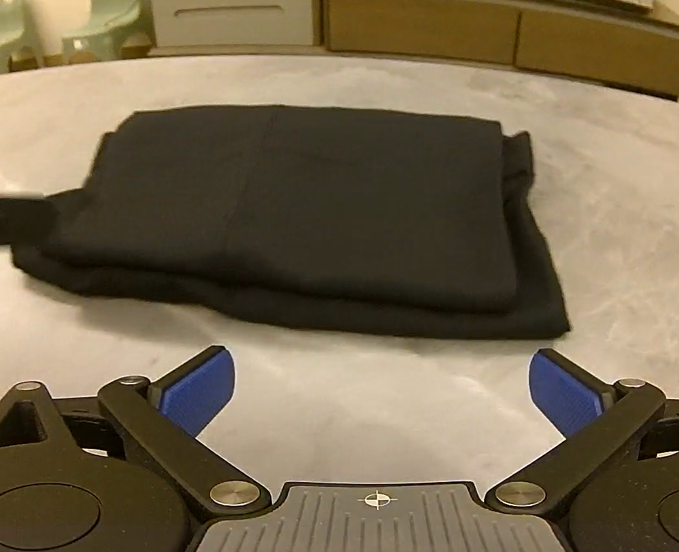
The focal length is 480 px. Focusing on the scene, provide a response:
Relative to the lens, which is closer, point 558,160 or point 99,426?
point 99,426

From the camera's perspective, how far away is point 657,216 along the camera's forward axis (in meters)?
0.324

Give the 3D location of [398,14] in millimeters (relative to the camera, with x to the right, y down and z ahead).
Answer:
(160, -758, 1265)

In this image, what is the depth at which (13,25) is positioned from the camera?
182.5cm

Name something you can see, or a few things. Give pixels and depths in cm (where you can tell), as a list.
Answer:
- black garment (308, 218)
- grey marble-patterned table (665, 238): 30.6 cm

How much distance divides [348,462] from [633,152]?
1.276ft

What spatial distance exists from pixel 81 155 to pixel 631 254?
19.18 inches

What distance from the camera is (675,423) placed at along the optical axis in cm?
7.5

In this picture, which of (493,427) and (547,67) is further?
(547,67)

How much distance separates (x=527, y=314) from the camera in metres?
0.251

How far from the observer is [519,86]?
0.495 metres

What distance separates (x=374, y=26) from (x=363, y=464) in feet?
4.513

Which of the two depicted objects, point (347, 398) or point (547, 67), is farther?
point (547, 67)

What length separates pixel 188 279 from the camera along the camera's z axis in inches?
10.85

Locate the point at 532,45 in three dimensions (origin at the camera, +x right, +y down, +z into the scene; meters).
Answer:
(0.553, -0.670, 1.225)

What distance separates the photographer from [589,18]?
1.118m

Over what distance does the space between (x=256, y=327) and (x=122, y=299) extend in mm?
94

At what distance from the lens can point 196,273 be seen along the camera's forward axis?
0.270 meters
